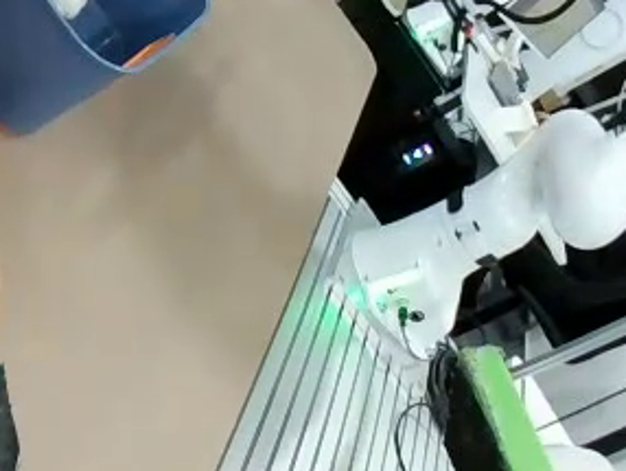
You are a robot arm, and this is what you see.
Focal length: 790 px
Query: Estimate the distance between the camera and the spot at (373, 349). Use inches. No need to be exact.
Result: 42 in.
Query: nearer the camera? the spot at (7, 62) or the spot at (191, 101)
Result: The spot at (7, 62).
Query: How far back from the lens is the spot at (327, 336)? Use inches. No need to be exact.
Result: 39 in.
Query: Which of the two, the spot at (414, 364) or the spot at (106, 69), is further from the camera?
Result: The spot at (414, 364).
